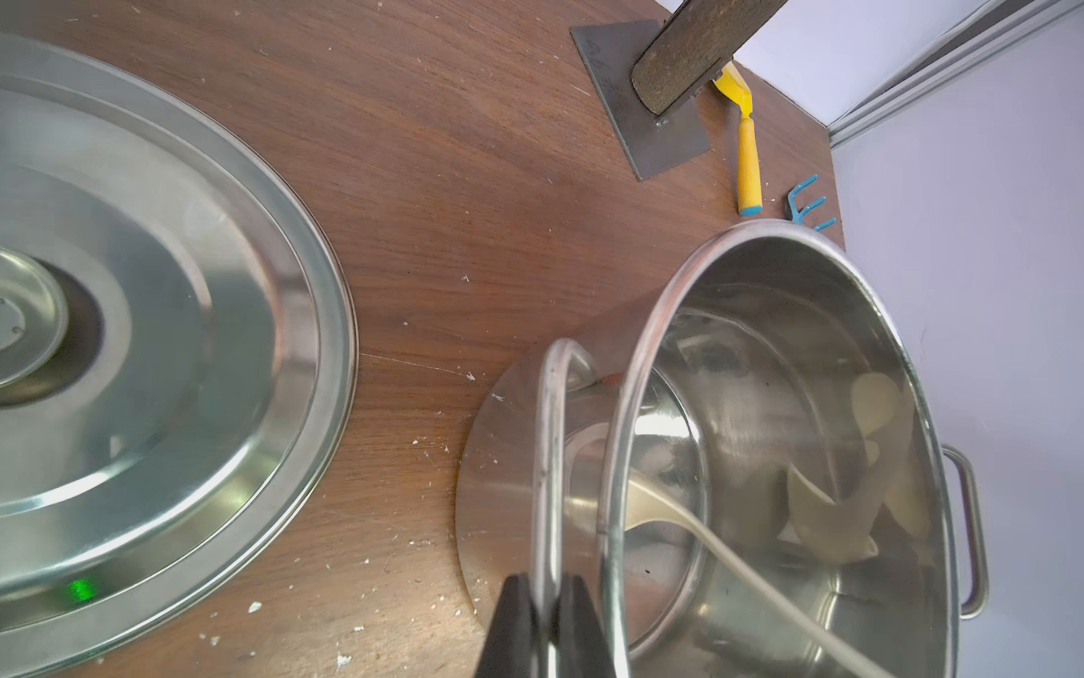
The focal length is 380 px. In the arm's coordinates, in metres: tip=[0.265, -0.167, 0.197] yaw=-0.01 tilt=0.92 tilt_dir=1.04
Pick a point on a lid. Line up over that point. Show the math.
Lid: pixel (176, 353)
Where the gripper would land: (390, 517)
Gap right in the image: about -0.113 m
Gap up in the image: about 0.077 m
Image right, in the arm's axes = (cos(yaw), sin(yaw)) = (cos(-0.01), sin(-0.01)) = (1.000, -0.010)
Image up, in the arm's axes = (-sin(yaw), cos(yaw)) = (0.010, 1.000)
Move = gap right * image right + gap up * image up = -0.113 * (1.000, -0.010) + 0.077 * (0.010, 1.000) = (-0.112, 0.078) m
New position = tip + move = (0.265, -0.167) + (-0.112, 0.078) = (0.153, -0.089) m
Length of the move = sqrt((-0.112)^2 + 0.078^2) = 0.136 m
Lined up already (within 0.02 m)? 0.136 >= 0.02, so no
